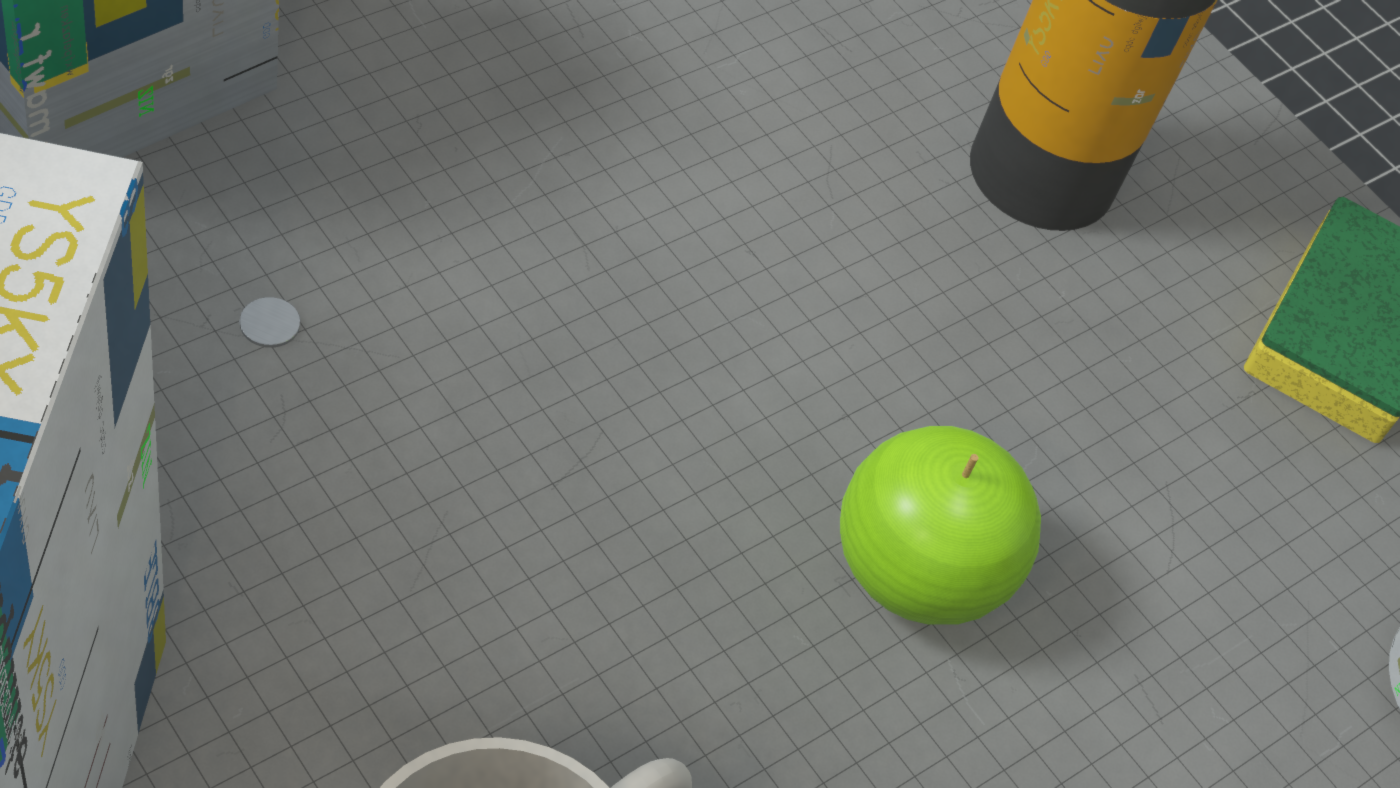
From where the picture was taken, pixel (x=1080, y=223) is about 0.821 meters away.
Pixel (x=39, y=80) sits 0.700 meters from the camera.
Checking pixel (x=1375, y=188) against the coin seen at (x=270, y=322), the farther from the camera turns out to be pixel (x=1375, y=188).
